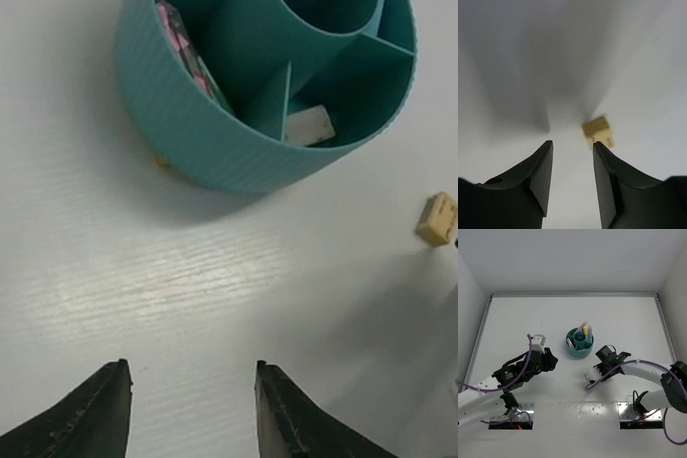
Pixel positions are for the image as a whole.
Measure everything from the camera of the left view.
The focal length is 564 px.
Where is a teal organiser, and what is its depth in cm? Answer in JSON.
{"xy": [239, 134], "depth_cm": 25.7}
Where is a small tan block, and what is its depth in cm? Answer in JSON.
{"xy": [438, 218], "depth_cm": 39.9}
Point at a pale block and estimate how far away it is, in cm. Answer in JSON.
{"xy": [309, 123], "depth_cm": 33.2}
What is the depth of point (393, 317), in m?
0.38
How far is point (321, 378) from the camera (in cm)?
35.6
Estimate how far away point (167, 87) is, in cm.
26.1
